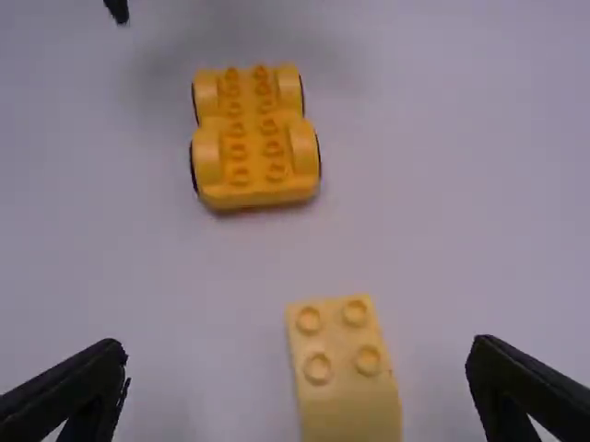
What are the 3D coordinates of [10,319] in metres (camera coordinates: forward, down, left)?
(0.147, 0.039, 0.117)

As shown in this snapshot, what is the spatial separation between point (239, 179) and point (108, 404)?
10.0 centimetres

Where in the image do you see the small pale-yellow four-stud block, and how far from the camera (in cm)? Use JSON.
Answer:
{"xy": [350, 405], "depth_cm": 11.0}

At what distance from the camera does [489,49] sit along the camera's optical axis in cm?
26.7

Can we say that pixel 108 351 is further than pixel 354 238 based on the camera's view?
No

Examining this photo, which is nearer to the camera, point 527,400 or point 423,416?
point 527,400

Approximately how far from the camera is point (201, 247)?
0.167 metres

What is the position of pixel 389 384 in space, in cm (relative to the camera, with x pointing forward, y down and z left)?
(11.2, 5.0, -2.9)

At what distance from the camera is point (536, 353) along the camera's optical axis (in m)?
0.139

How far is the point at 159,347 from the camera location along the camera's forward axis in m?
0.140

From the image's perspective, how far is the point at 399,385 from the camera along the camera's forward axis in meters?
0.132

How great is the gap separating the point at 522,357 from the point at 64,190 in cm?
20.7

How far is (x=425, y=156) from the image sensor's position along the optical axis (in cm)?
20.2

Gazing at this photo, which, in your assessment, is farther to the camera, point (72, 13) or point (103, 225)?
point (72, 13)

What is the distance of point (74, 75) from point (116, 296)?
7.10 inches

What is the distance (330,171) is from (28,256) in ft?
0.495

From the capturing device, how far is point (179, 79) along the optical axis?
0.798 feet

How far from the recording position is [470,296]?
0.152 m
